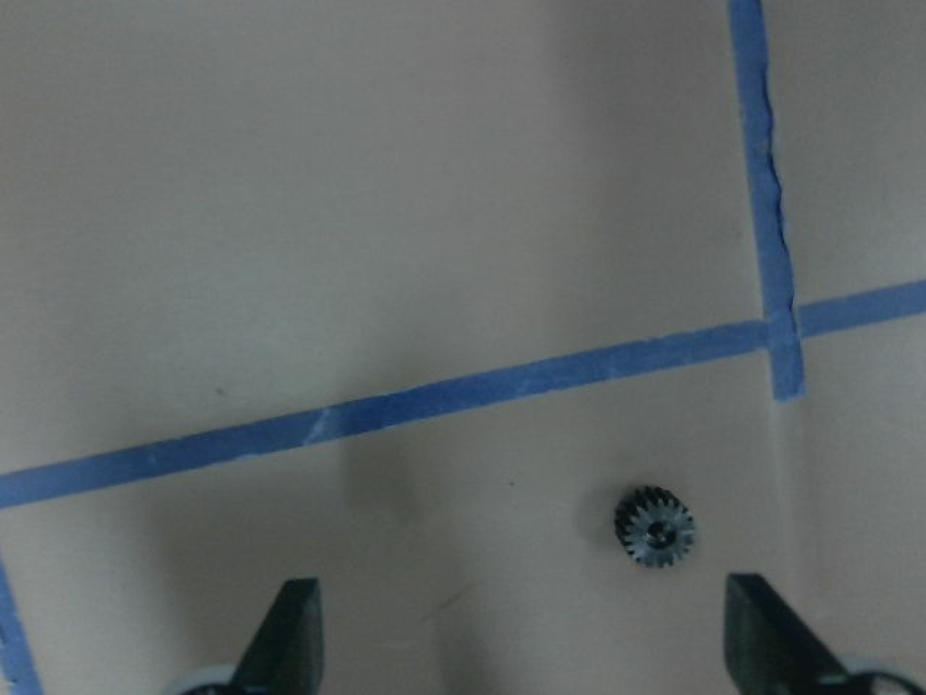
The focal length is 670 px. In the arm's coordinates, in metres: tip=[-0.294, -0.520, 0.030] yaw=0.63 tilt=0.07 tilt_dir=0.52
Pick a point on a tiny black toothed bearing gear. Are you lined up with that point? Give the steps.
Tiny black toothed bearing gear: pixel (654, 524)
Where the gripper would land: (500, 524)
Gap right in the image: about 0.045 m
Gap up in the image: about 0.001 m
Image right, in the arm's axes = (cos(yaw), sin(yaw)) = (cos(0.63), sin(0.63)) = (0.808, 0.589)
Image up, in the arm's axes = (-sin(yaw), cos(yaw)) = (-0.589, 0.808)
Move = gap right * image right + gap up * image up = 0.045 * (0.808, 0.589) + 0.001 * (-0.589, 0.808) = (0.036, 0.027) m
Target = tip + move = (-0.294, -0.520) + (0.036, 0.027) = (-0.258, -0.493) m
Distance to move = sqrt(0.036^2 + 0.027^2) = 0.045 m
Lined up (within 0.02 m)? 0.045 >= 0.02, so no
